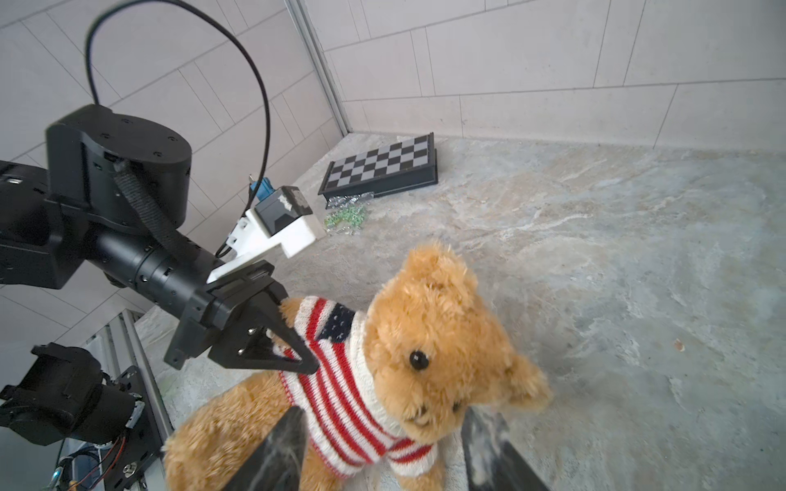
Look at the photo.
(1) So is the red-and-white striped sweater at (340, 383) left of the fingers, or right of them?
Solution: left
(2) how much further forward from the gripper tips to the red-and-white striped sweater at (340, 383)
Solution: approximately 95 mm
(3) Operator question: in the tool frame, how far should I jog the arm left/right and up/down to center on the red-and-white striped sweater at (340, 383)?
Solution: left: 28 mm / down: 90 mm
